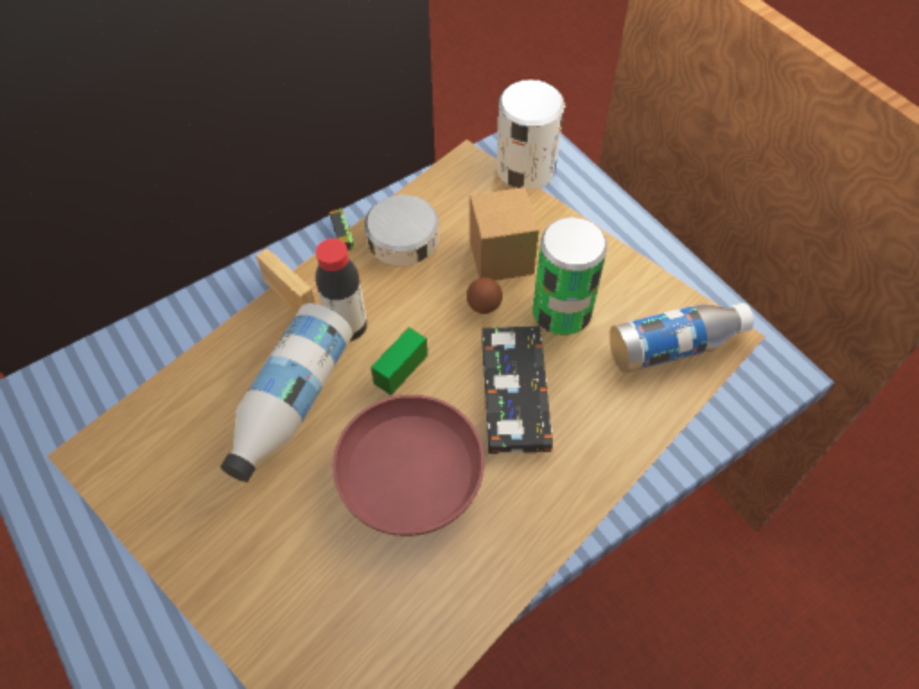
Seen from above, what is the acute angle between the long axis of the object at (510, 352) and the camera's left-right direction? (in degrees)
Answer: Approx. 88 degrees.
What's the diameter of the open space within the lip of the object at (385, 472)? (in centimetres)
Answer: Approx. 13.8 centimeters.
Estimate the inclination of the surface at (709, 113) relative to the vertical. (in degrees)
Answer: Approx. 0 degrees.
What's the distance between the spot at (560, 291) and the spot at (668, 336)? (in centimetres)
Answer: Approx. 11.9 centimeters.
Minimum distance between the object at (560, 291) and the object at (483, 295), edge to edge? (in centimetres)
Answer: Approx. 3.3 centimeters.
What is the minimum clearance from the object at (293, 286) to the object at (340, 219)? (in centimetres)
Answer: Approx. 7.3 centimeters.
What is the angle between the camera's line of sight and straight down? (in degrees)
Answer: Approx. 33 degrees.
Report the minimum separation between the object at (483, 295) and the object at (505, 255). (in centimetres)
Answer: Approx. 1.2 centimeters.
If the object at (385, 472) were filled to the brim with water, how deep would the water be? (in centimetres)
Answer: Approx. 2.2 centimeters.
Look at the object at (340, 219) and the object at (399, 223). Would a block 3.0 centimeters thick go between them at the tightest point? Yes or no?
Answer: No.
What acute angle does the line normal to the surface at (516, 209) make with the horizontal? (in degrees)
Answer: Approx. 90 degrees.
